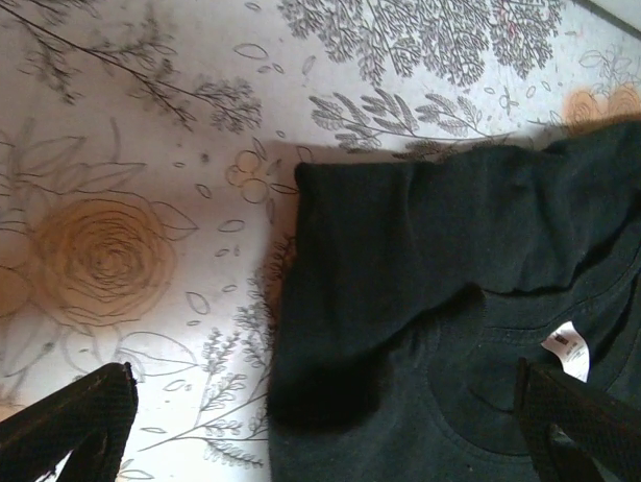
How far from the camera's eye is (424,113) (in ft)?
0.556

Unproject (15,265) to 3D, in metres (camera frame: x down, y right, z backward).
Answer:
(0.007, -0.084, -0.110)

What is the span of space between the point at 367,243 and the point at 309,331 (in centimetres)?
3.6

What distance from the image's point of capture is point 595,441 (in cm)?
6.8

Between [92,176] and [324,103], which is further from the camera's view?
[324,103]

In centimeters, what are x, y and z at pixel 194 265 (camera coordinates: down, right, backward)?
(0.8, -4.1, -13.3)

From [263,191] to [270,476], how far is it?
109mm

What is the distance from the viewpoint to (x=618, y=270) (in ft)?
0.706

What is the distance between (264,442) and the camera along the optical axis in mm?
153

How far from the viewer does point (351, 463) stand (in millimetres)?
133

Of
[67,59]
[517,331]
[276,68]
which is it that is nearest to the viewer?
[67,59]

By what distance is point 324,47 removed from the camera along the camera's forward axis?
0.476 feet

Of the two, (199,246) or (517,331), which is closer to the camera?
(199,246)

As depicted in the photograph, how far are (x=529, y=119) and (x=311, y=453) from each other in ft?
0.593

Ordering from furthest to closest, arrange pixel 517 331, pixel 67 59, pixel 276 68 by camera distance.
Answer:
pixel 517 331 → pixel 276 68 → pixel 67 59

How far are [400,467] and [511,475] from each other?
75 mm

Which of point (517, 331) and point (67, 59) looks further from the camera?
point (517, 331)

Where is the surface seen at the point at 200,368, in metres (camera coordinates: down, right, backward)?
(0.044, -0.041, -0.138)

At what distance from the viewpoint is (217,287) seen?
137 millimetres

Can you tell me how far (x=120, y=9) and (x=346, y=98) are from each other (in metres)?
0.077

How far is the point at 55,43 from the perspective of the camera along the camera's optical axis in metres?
0.108

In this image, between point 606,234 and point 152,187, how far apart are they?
0.219 m

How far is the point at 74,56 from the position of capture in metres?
0.111
